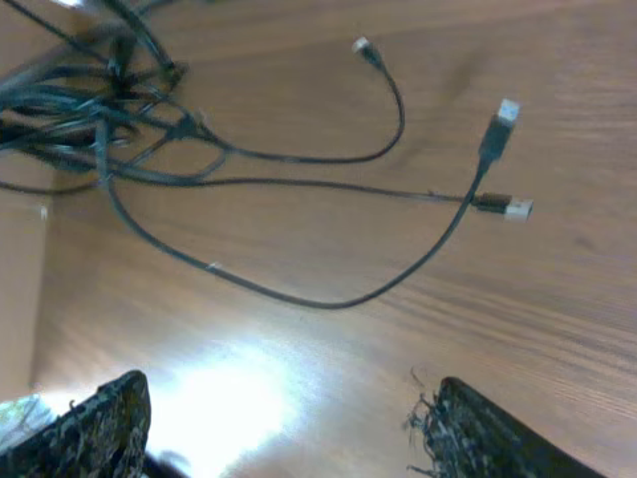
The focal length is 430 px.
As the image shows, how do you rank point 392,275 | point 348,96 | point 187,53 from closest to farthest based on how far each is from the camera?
point 392,275
point 348,96
point 187,53

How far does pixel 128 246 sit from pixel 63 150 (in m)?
0.303

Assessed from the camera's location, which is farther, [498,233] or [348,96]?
[348,96]

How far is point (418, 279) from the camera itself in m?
0.406

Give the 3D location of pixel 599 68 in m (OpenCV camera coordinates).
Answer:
(0.212, -0.129, 0.334)

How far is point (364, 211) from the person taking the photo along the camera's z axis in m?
0.443

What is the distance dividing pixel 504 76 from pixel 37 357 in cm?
97.2

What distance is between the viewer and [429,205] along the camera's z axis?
40.4 centimetres

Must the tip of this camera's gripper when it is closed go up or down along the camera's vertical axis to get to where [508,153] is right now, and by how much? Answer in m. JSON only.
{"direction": "up", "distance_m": 0.106}

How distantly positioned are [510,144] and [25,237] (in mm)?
890

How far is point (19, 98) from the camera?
76.4 centimetres

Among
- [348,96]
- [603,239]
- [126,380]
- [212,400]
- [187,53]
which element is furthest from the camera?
[187,53]

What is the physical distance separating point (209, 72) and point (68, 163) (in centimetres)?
42.4

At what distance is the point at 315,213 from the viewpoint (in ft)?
1.569

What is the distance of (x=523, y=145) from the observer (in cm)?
36.1

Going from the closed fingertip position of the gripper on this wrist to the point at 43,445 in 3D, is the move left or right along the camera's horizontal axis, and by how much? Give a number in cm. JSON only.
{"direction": "left", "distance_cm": 3.5}

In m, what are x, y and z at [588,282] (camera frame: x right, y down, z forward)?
(0.201, 0.032, 0.331)

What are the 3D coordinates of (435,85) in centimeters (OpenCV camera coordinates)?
(10.9, -14.3, 40.7)

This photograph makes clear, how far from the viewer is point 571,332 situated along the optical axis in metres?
0.335

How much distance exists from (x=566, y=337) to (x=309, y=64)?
376 millimetres

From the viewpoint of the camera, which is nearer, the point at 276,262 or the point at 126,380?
the point at 126,380

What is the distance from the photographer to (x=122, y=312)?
2.260ft

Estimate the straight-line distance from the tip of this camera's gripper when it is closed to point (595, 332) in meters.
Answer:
0.314

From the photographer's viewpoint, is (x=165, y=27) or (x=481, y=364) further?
(x=165, y=27)

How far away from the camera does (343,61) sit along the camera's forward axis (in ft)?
1.537

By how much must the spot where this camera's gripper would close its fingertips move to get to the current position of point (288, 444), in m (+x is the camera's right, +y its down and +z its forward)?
(-0.029, 0.196, 0.387)

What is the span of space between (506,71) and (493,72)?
0.011 m
